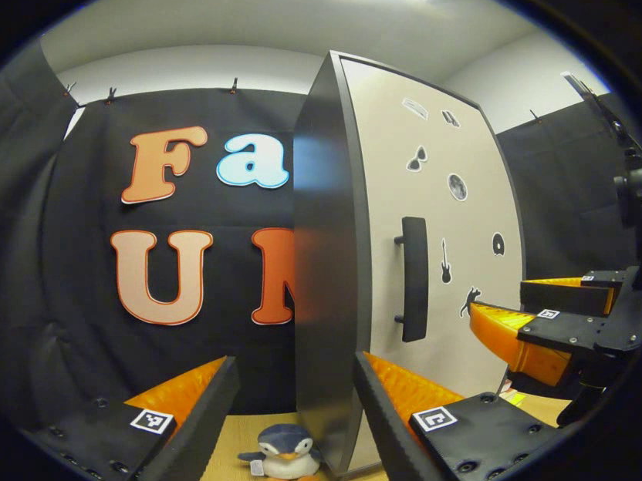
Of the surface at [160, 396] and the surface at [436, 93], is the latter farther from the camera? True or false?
True
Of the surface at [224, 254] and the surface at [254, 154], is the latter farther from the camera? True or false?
True
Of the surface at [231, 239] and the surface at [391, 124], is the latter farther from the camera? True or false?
False
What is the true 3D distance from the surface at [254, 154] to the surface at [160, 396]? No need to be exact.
76 cm
